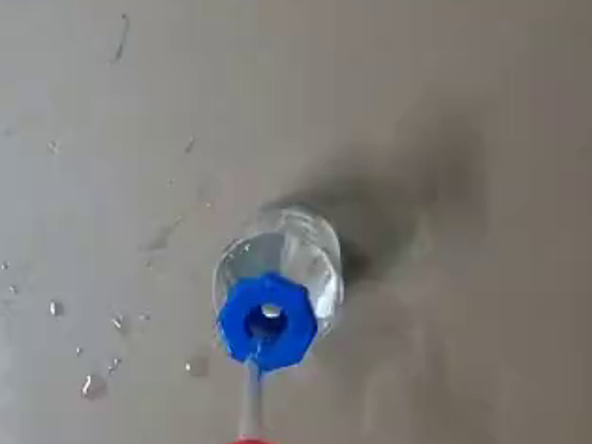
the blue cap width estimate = 3.4 centimeters.
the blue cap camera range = 26.6 centimeters.
